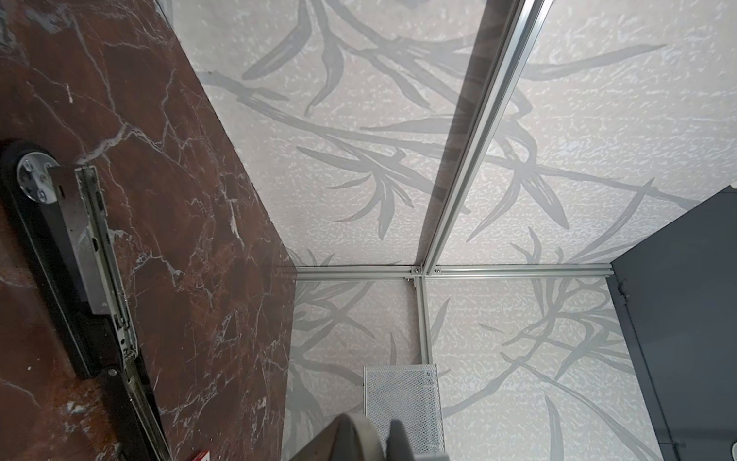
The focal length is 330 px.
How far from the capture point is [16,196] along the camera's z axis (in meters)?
0.192

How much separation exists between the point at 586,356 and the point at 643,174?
19.77 inches

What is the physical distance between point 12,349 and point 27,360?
0.012 m

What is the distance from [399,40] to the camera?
1.374 ft

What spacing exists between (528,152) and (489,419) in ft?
2.066

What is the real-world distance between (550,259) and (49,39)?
1.058m

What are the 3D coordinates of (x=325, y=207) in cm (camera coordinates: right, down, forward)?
(-9.3, -4.6, 72.1)

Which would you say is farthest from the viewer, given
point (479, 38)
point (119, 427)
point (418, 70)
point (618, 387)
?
point (618, 387)

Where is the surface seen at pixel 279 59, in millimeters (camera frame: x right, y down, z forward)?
(-115, -205, 437)

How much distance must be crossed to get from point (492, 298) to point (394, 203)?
460mm

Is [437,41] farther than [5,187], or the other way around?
[437,41]

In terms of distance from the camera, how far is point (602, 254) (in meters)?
0.929

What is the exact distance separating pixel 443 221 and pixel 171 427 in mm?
570

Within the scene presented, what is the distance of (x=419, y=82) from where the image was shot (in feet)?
1.542

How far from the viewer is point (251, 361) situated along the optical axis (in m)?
0.562

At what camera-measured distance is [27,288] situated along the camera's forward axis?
202 mm

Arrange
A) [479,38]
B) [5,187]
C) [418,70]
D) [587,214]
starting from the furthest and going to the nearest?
[587,214] > [418,70] > [479,38] > [5,187]

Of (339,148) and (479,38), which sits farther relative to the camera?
(339,148)

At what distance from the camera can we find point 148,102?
0.320 metres

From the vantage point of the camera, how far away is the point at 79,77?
0.805ft

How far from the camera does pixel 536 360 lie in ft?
2.885

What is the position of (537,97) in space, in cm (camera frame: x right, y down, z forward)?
(25.0, -18.2, 48.9)

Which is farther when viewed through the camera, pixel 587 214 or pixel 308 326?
pixel 308 326
